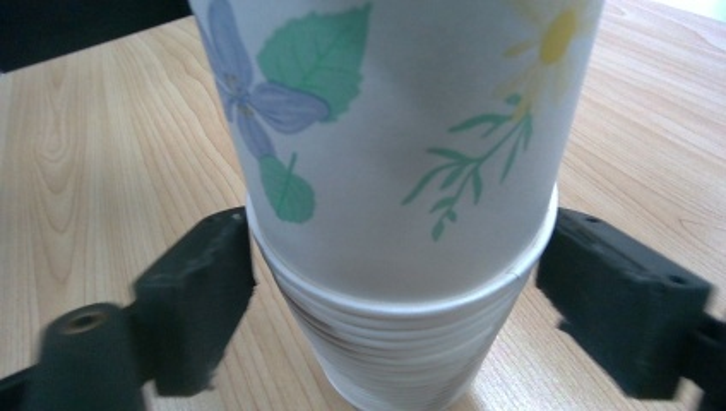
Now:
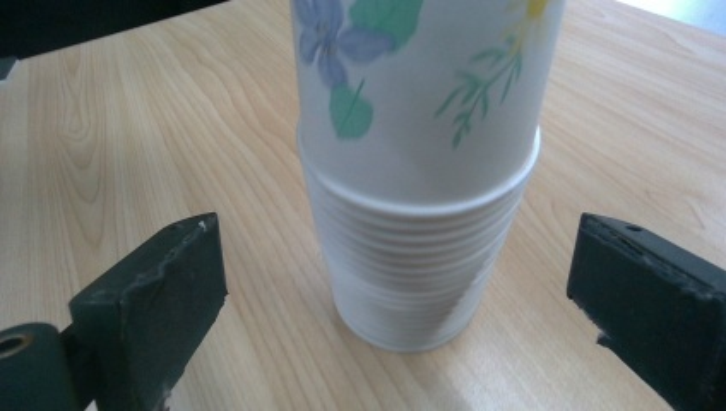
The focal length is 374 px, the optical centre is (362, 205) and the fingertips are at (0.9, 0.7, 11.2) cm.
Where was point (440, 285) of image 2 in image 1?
[431, 370]
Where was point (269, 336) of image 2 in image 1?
[243, 395]
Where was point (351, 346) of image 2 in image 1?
[333, 408]
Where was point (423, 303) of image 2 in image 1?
[414, 385]
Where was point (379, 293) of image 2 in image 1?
[359, 374]
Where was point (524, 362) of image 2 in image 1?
out of view
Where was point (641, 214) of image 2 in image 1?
[673, 246]
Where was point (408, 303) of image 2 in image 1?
[394, 386]
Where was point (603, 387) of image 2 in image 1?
out of view
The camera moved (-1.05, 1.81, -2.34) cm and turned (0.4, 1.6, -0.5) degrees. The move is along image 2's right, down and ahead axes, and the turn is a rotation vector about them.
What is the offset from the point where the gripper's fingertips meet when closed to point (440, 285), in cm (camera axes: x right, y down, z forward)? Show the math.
In image 1: (431, 370)
Lens distortion: small
With the camera's turn undone = (431, 370) rotated by (-0.4, -1.6, 0.5) degrees = (419, 373)
Shift in y = 373 - 285 = 88 px
Pixels from centre = 373 - 205 = 168 px
Depth = (focal length × move down - pixels from centre × move ahead) / shift = (374 × 1.81 - 168 × (-2.34)) / 88 = (676.94 - (-393.12)) / 88 = 1070.06 / 88 = 12.2 cm
Right of the camera = (x - centre x) × depth / focal length = (440 - 362) × 12.2 / 374 = 2.5 cm
Down from the camera = (y - centre y) × depth / focal length = (285 - 205) × 12.2 / 374 = 2.6 cm
From the fingertips = (right, down, depth) - fingertips = (2.5, 2.6, 12.2) - (0.9, 0.7, 11.2) = (1.6, 1.9, 1.0) cm
Would closing now pinch that exact spot? no
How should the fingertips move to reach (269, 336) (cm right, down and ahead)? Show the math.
In image 1: (243, 395)
Lens distortion: small
With the camera's turn undone = (243, 395) rotated by (-0.4, -1.6, 0.5) degrees = (229, 399)
Shift in y = 399 - 336 = 63 px
Pixels from centre = 399 - 205 = 194 px
Depth = (focal length × move down - pixels from centre × move ahead) / shift = (374 × 1.81 - 194 × (-2.34)) / 63 = (676.94 - (-453.96)) / 63 = 1130.9 / 63 = 18.0 cm
Right of the camera = (x - centre x) × depth / focal length = (269 - 362) × 18.0 / 374 = -4.5 cm
Down from the camera = (y - centre y) × depth / focal length = (336 - 205) × 18.0 / 374 = 6.3 cm
From the fingertips = (right, down, depth) - fingertips = (-4.5, 6.3, 18.0) - (0.9, 0.7, 11.2) = (-5.4, 5.6, 6.8) cm
Would closing now pinch that exact spot? no
